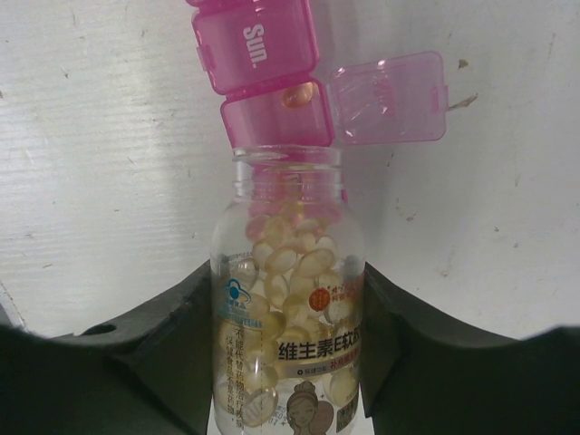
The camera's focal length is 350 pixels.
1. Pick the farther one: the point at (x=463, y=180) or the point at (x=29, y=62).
point at (x=463, y=180)
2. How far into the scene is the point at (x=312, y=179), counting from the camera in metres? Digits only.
0.104
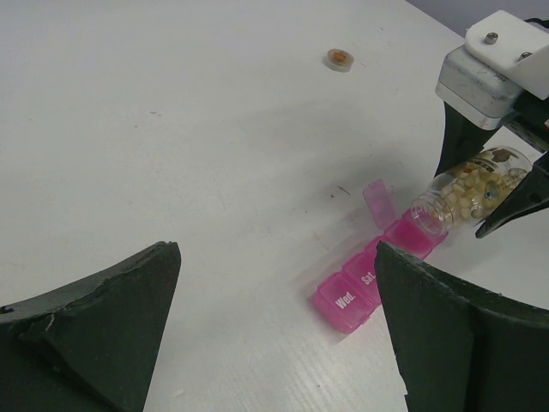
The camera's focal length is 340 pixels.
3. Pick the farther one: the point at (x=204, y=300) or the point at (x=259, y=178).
point at (x=259, y=178)
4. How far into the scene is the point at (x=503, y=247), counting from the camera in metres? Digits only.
0.331
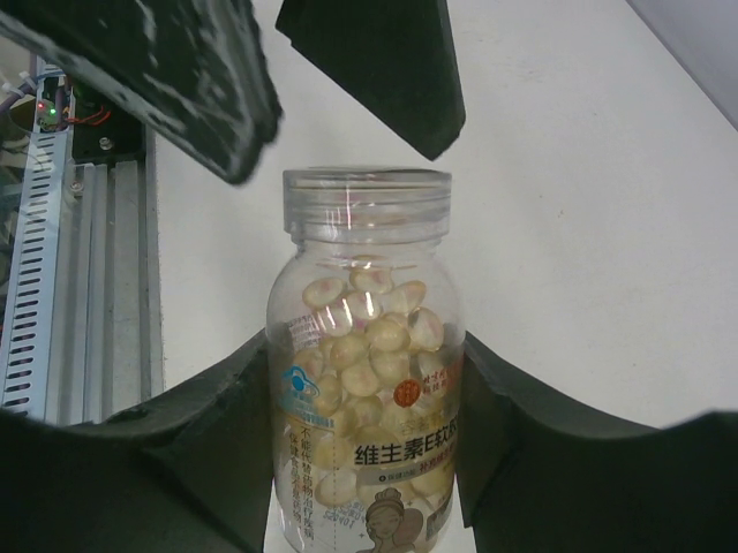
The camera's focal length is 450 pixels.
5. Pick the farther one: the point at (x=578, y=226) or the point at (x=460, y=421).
point at (x=578, y=226)
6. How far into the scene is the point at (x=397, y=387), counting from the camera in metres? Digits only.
0.093
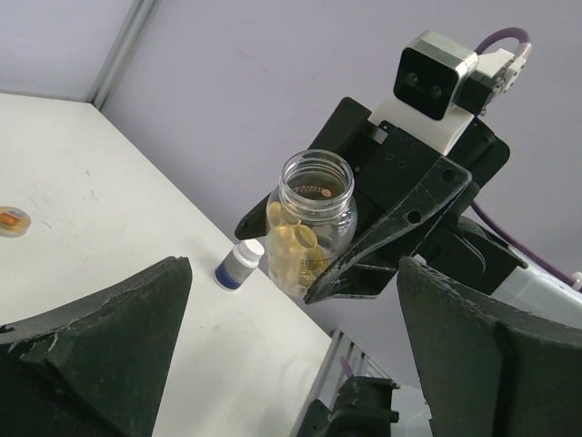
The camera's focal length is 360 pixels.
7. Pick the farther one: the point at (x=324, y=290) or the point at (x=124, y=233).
point at (x=124, y=233)
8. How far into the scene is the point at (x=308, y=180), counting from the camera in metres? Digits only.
0.181
